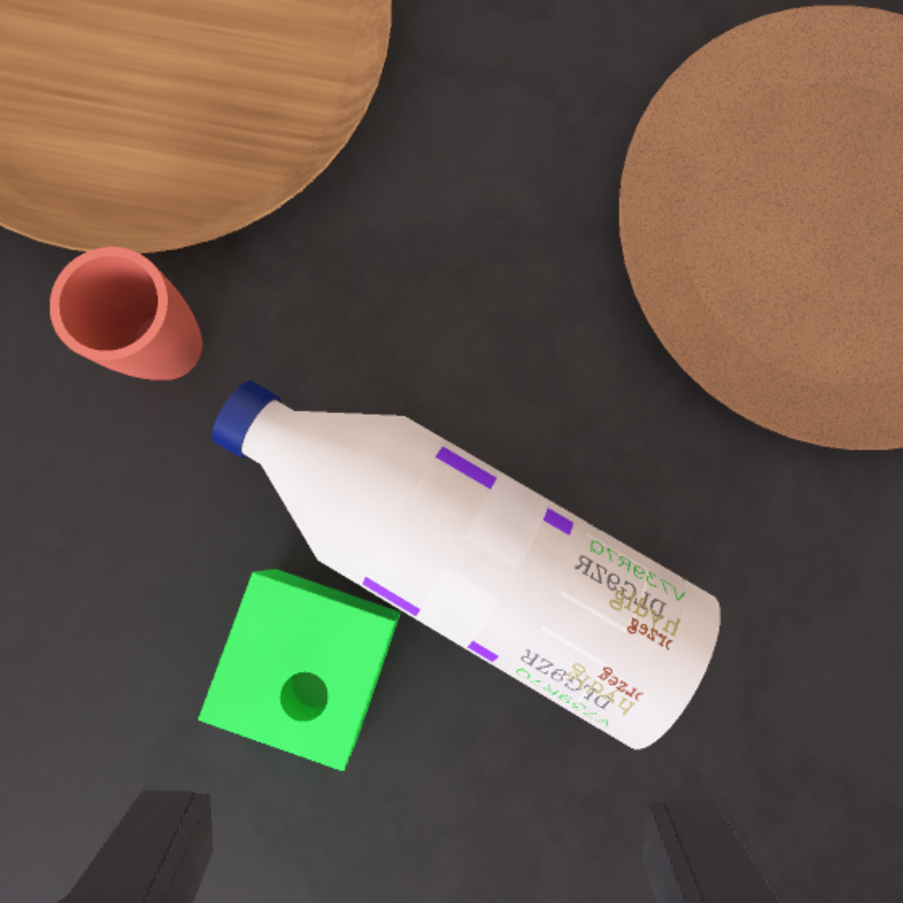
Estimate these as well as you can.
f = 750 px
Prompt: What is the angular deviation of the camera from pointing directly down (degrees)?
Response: About 7°

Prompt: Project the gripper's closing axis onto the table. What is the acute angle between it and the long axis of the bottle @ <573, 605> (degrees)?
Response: About 29°

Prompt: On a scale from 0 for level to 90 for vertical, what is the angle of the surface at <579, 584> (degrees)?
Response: About 16°

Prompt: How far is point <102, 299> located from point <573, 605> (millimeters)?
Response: About 232 mm

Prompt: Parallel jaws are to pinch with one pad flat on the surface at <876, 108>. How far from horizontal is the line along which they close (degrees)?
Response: About 90°

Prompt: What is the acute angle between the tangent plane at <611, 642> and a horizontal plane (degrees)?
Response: About 5°

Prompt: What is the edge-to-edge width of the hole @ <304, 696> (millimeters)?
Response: About 19 mm

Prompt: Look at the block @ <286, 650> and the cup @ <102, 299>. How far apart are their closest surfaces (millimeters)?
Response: About 95 mm

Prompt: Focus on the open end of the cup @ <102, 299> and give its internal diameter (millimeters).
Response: About 38 mm

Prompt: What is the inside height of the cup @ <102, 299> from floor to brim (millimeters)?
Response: About 58 mm

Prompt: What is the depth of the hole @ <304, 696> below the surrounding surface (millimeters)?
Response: About 26 mm

